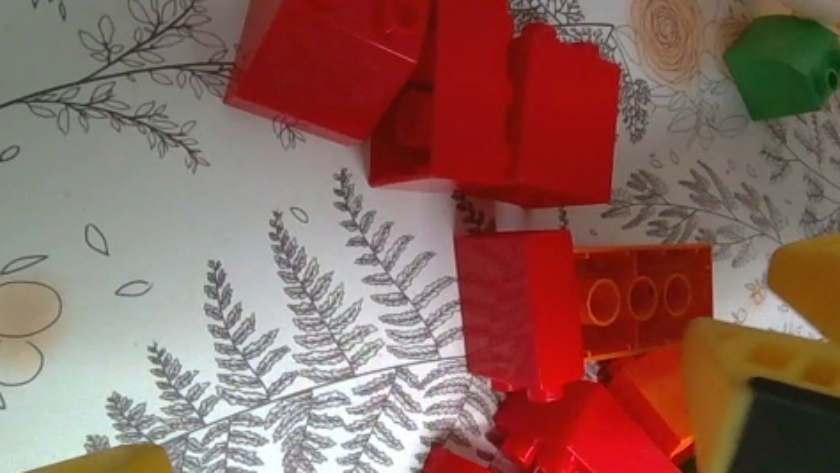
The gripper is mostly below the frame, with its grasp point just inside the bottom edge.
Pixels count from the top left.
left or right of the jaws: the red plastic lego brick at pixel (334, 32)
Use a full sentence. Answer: Relative to the gripper, the red plastic lego brick at pixel (334, 32) is on the left.
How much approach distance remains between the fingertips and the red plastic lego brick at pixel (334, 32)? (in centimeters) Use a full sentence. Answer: In the pointing direction, the distance still to close between the jaws and the red plastic lego brick at pixel (334, 32) is 7.5 centimetres.
